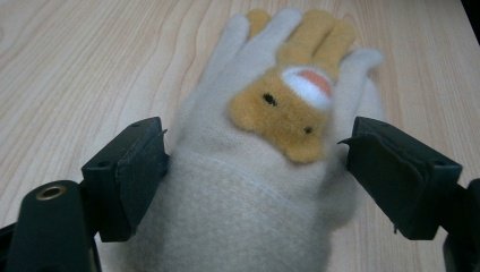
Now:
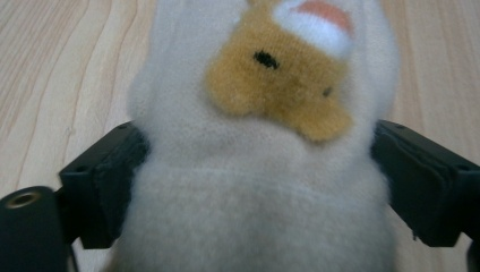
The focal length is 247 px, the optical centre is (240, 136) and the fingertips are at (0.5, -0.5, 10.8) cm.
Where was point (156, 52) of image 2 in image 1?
[206, 81]
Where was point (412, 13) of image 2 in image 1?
[401, 83]
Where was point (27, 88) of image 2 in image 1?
[108, 106]
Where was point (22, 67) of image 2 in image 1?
[104, 88]
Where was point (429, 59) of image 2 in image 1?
[413, 119]
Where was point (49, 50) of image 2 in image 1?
[126, 77]
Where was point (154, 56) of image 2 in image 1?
[204, 83]
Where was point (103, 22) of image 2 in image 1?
[169, 61]
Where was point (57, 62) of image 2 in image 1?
[132, 88]
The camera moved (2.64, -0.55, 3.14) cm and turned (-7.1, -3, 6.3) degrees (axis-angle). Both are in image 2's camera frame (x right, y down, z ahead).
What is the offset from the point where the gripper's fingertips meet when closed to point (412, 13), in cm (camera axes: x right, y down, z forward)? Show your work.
Same point in image 1: (401, 83)
Lens distortion: small
Without the rotation = (401, 83) rotated by (7.1, 3, -6.3) degrees = (418, 28)
Parallax in y = 28 - 13 = 15 px
Pixels from centre = 28 - 136 = -108 px
Depth = (focal length * move down - pixels from centre * move ahead) / parallax = (247 * (-0.55) - (-108) * 3.14) / 15 = (-135.85 - (-339.12)) / 15 = 203.27 / 15 = 13.6 cm
Right of the camera ~ 9.7 cm
Down from the camera ~ -6.9 cm
From the fingertips = (right, down, depth) - fingertips = (9.7, -6.9, 13.6) - (0.5, -0.5, 10.8) = (9.2, -6.4, 2.8) cm
Would closing now pinch that exact spot? no
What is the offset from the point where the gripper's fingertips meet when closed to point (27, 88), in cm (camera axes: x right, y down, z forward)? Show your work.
Same point in image 1: (108, 106)
Lens distortion: small
Without the rotation = (108, 106) rotated by (7.1, 3, -6.3) degrees = (118, 90)
Parallax in x = 118 - 27 = 91 px
Pixels from centre = 118 - 240 = -122 px
Depth = (focal length * move right - pixels from centre * move ahead) / parallax = (247 * 2.64 - (-122) * 3.14) / 91 = (652.08 - (-383.08)) / 91 = 1035.16 / 91 = 11.4 cm
Right of the camera = (x - centre x) * depth / focal length = (27 - 240) * 11.4 / 247 = -9.8 cm
Down from the camera = (y - centre y) * depth / focal length = (88 - 136) * 11.4 / 247 = -2.2 cm
From the fingertips = (right, down, depth) - fingertips = (-9.8, -2.2, 11.4) - (0.5, -0.5, 10.8) = (-10.3, -1.7, 0.6) cm
Would closing now pinch that exact spot? no
